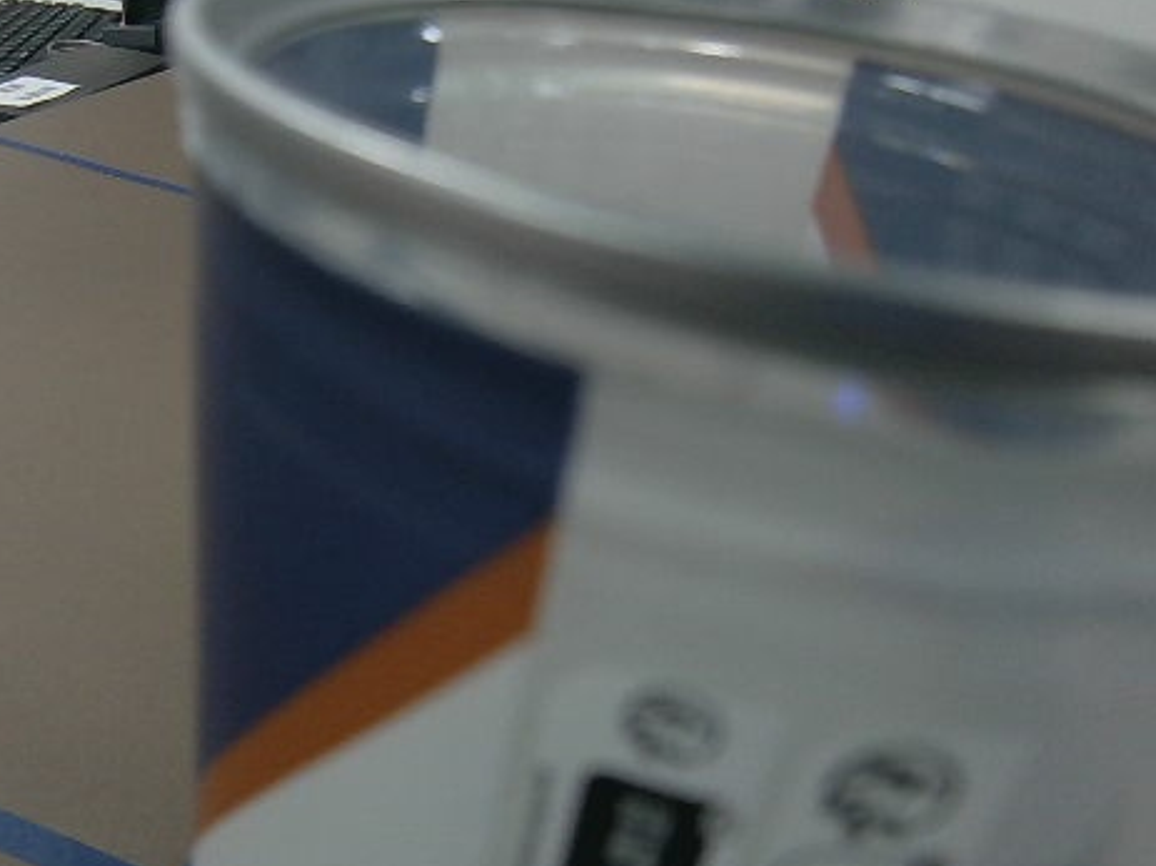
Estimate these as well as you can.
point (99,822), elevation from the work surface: 0.0 centimeters
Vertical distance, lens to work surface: 22.8 centimeters
